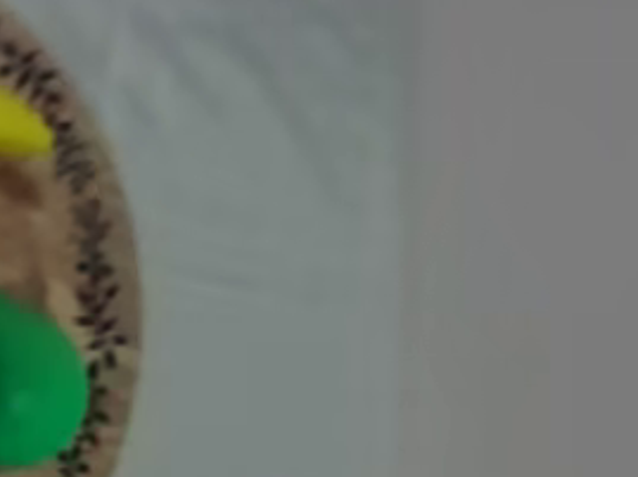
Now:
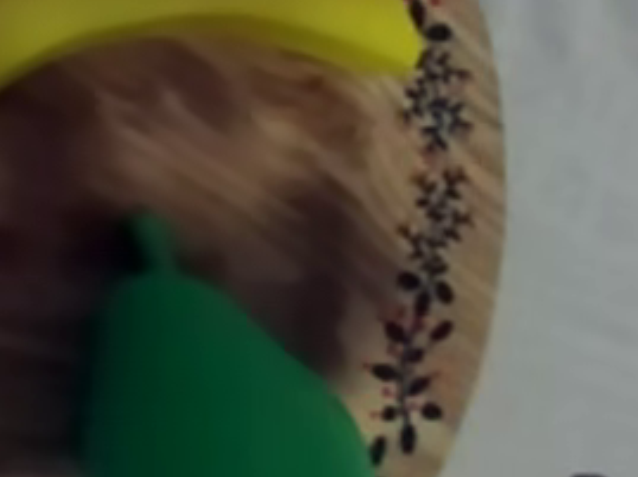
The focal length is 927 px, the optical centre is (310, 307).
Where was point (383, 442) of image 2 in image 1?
[95, 363]
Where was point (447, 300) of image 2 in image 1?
[109, 273]
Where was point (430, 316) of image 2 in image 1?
[102, 284]
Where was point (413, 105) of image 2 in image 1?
[61, 169]
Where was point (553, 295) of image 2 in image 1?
[183, 265]
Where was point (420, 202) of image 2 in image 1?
[77, 221]
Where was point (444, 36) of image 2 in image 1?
[68, 127]
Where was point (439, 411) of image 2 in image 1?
[125, 339]
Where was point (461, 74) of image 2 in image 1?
[83, 146]
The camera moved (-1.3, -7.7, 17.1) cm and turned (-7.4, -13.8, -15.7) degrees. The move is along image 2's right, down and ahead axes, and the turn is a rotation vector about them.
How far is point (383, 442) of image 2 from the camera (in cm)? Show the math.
Same point in image 1: (95, 363)
Lens distortion: small
Without the rotation = (95, 363) rotated by (7.4, 13.8, 15.7) degrees = (329, 215)
Parallax in y = 215 - 442 = -227 px
Pixels from centre = 215 - 307 = -92 px
Depth = (focal length · move down - pixels from centre · move ahead) / parallax = (927 · (-7.7) - (-92) · 17.1) / (-227) = (-7137.9 - (-1573.2)) / (-227) = -5564.7 / (-227) = 24.5 cm
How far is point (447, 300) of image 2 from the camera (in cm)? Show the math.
Same point in image 1: (109, 273)
Lens distortion: small
Without the rotation = (109, 273) rotated by (7.4, 13.8, 15.7) degrees = (364, 132)
Parallax in y = 132 - 300 = -168 px
Pixels from centre = 132 - 307 = -175 px
Depth = (focal length · move down - pixels from centre · move ahead) / parallax = (927 · (-7.7) - (-175) · 17.1) / (-168) = (-7137.9 - (-2992.5)) / (-168) = -4145.4 / (-168) = 24.7 cm
